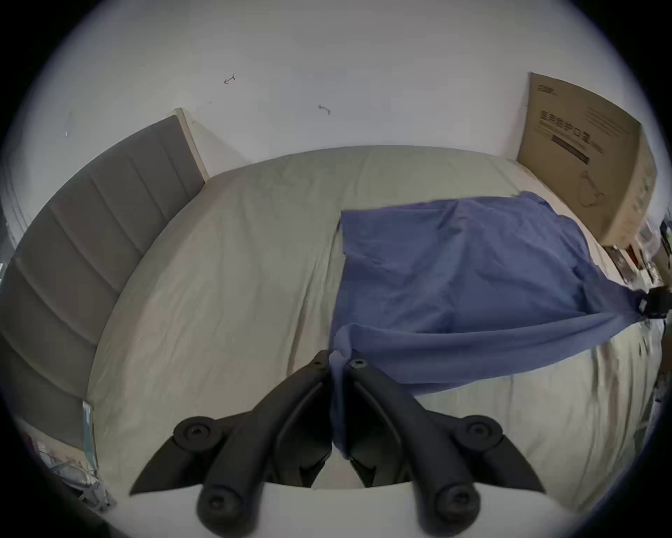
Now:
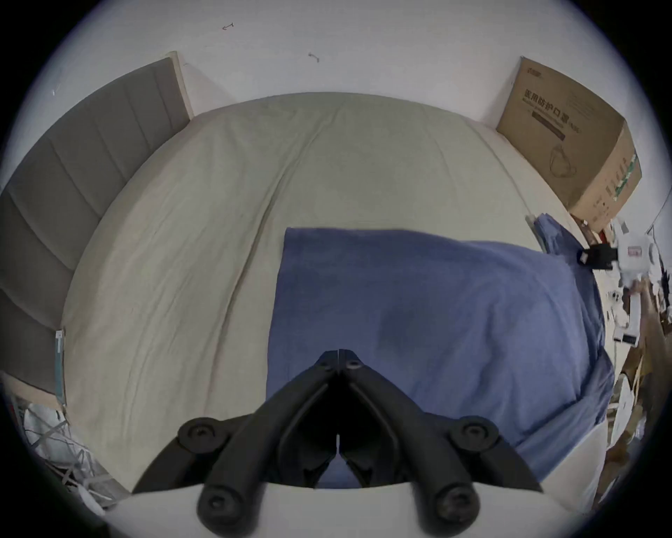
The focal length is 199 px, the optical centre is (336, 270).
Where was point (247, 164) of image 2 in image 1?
[265, 266]
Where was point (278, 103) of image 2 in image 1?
[293, 166]
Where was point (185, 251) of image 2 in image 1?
[212, 383]
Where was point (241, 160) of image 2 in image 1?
[258, 258]
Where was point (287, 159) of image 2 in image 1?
[310, 262]
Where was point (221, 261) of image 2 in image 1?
[252, 405]
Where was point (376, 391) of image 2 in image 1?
on the gripper
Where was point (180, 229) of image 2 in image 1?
[201, 351]
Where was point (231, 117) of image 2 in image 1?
[245, 185]
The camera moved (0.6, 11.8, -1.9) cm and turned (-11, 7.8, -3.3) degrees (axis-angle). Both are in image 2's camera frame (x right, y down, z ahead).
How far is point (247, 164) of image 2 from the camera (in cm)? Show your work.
Match in image 1: (265, 266)
Lens distortion: too large to triangulate
Depth by eye ≈ 29.9 cm
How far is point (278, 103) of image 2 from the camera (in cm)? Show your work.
Match in image 1: (293, 166)
Lens distortion: too large to triangulate
Depth by eye ≈ 51.0 cm
